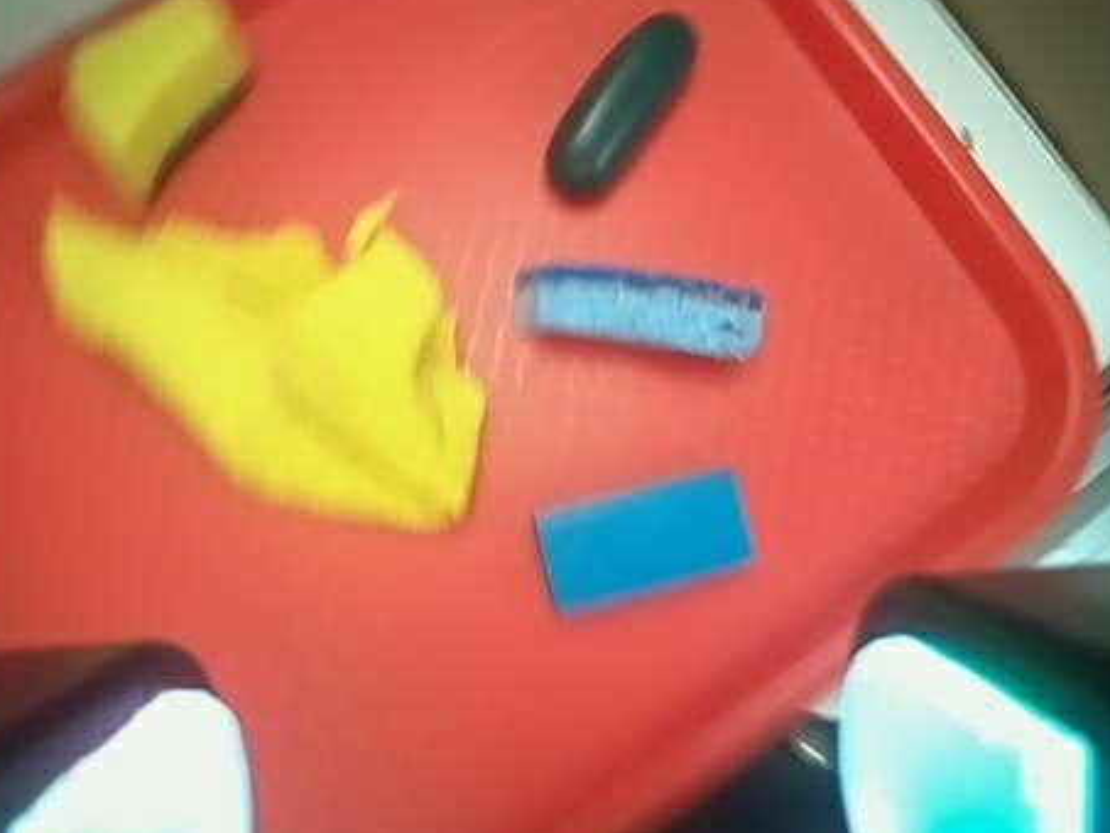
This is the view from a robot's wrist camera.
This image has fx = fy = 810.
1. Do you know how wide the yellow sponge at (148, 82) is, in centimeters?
My estimate is 4.5cm.
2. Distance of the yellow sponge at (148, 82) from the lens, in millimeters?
I'd estimate 251mm.
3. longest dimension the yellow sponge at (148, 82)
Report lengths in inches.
Probably 2.5in.
